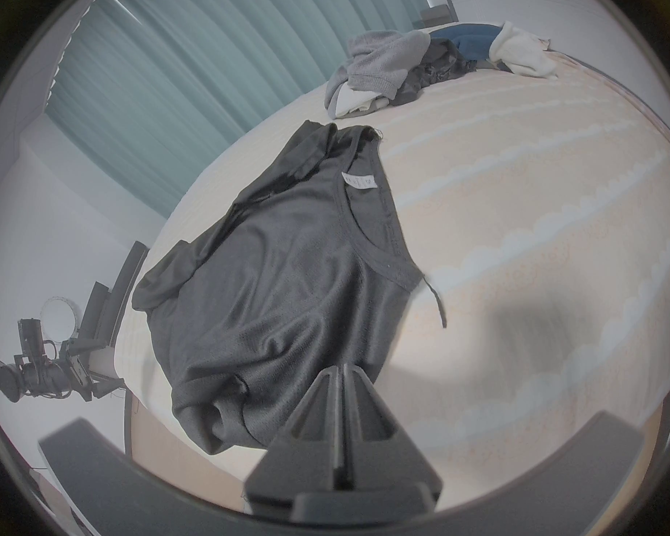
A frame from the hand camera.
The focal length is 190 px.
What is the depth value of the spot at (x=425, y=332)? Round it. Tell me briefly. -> 0.09 meters, roughly.
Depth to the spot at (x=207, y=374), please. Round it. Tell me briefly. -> Depth: 0.10 meters.
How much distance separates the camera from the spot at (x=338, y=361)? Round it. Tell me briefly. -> It's roughly 0.10 meters from the lens.
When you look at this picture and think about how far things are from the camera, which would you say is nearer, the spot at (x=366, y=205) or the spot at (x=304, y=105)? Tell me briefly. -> The nearer one is the spot at (x=366, y=205).
